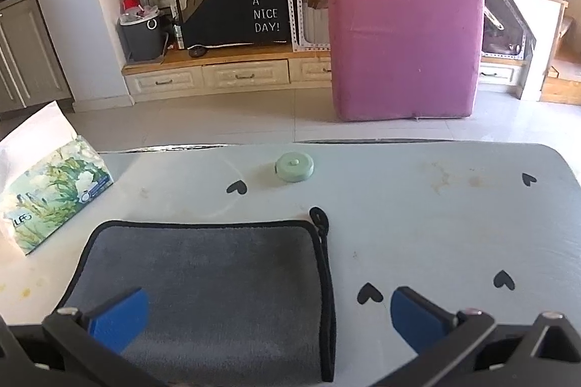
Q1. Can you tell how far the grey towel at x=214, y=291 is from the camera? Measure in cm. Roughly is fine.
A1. 37 centimeters from the camera.

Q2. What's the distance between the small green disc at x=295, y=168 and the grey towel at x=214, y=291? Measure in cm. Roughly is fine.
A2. ~20 centimeters

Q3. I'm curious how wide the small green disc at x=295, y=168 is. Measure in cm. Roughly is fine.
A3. I'd put it at 5 centimeters.

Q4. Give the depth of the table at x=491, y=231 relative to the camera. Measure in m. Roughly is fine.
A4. Roughly 0.40 meters from the viewpoint.

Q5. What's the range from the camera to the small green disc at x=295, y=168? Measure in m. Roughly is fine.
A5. About 0.50 meters.

